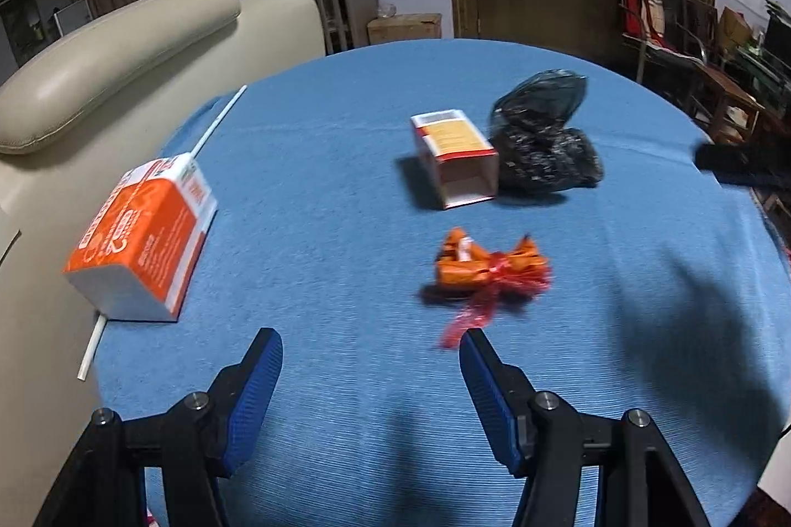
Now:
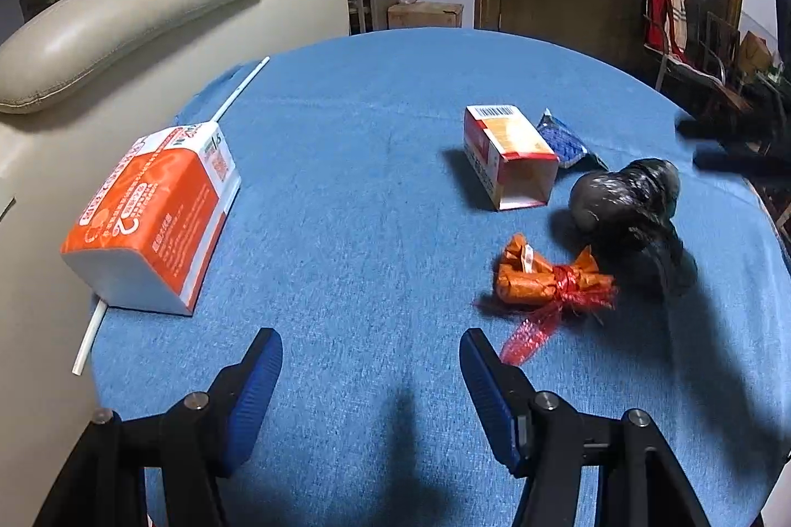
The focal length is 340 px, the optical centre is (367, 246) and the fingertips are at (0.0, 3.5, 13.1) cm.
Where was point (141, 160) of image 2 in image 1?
[128, 190]
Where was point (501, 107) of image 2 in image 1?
[445, 112]
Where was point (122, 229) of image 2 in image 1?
[114, 248]
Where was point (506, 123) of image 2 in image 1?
[447, 127]
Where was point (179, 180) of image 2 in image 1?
[160, 205]
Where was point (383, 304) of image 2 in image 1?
[334, 300]
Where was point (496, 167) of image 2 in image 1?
[437, 169]
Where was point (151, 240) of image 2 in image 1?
[137, 256]
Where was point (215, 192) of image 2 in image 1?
[193, 215]
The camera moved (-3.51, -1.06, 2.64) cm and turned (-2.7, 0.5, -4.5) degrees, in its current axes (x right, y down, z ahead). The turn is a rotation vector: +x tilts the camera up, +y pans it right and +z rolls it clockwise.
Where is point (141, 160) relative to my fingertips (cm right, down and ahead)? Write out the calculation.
In image 1: (128, 190)
Lens distortion: too large to triangulate
Estimated depth ≈ 19.9 cm
Right of the camera ≈ -16.2 cm
Down from the camera ≈ -6.2 cm
Offset = (right, down, depth) − fingertips = (-16.2, -6.2, 19.9) − (0.0, 3.5, 13.1) = (-16.2, -9.7, 6.8) cm
If I closed now, would that point be between the fingertips? no
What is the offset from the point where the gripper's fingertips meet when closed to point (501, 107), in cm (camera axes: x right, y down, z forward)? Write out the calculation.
In image 1: (445, 112)
Lens distortion: too large to triangulate
Estimated depth ≈ 24.9 cm
Right of the camera ≈ 11.2 cm
Down from the camera ≈ -11.6 cm
Offset = (right, down, depth) − fingertips = (11.2, -11.6, 24.9) − (0.0, 3.5, 13.1) = (11.2, -15.1, 11.8) cm
If I closed now, would that point be between the fingertips? no
